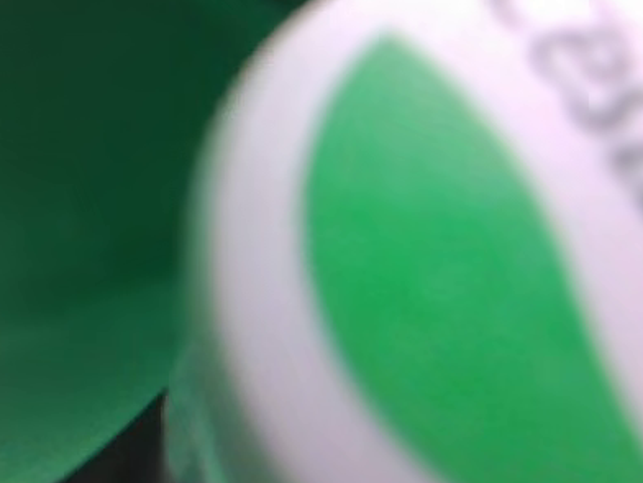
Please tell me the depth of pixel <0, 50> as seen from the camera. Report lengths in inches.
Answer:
19.9
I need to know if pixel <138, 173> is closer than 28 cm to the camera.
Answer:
No
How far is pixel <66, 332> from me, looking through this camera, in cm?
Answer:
42.4
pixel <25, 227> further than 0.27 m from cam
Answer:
Yes
